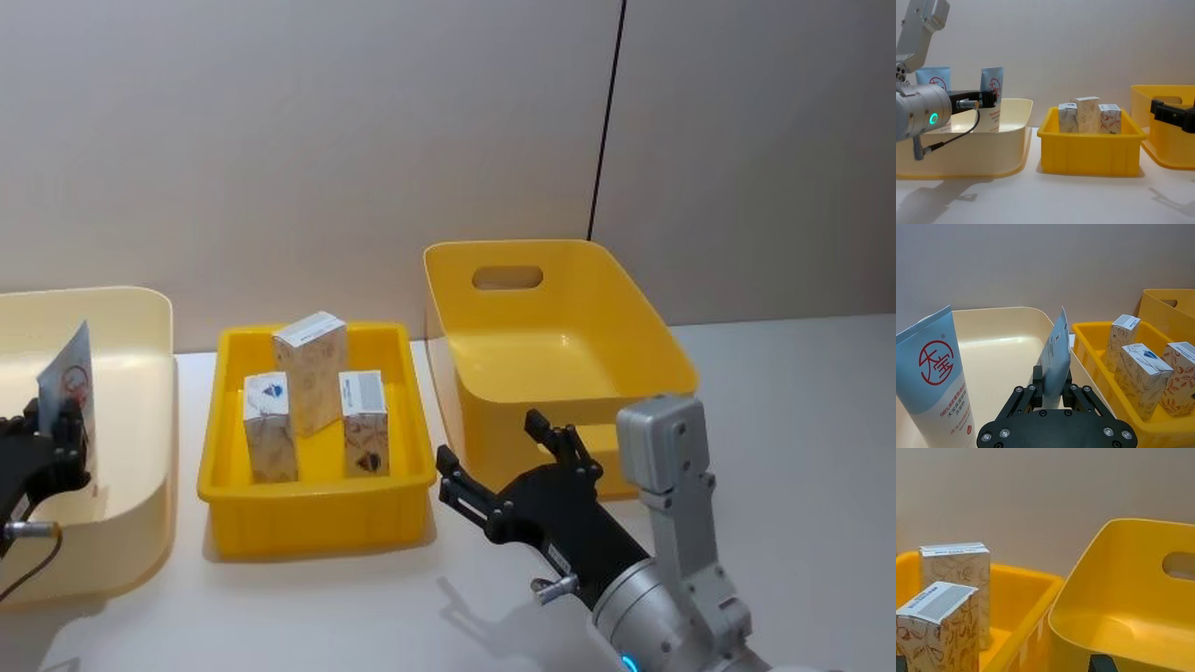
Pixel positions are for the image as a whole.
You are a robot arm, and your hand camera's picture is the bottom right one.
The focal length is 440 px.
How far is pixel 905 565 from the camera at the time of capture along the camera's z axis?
0.45 metres

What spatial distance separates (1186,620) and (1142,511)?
125mm

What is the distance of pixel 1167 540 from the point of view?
0.47 m

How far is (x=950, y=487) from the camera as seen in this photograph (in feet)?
1.71

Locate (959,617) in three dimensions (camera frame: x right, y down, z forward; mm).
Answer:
(-56, 38, 279)

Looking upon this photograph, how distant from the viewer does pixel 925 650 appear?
0.26 meters

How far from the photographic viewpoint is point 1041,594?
428mm

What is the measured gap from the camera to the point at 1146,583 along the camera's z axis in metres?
0.49

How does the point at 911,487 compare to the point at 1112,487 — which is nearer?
the point at 1112,487

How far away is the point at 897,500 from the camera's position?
54.4cm

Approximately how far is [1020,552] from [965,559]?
154 mm

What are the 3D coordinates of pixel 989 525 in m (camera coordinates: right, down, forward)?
(-0.069, -0.041, 0.525)

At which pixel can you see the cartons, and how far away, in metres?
(936, 644), 0.257 metres

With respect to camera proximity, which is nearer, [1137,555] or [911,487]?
[1137,555]

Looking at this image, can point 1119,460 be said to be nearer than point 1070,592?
No

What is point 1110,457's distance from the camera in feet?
1.54

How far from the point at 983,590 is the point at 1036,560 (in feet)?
0.46

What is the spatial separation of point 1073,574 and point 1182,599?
0.691 ft
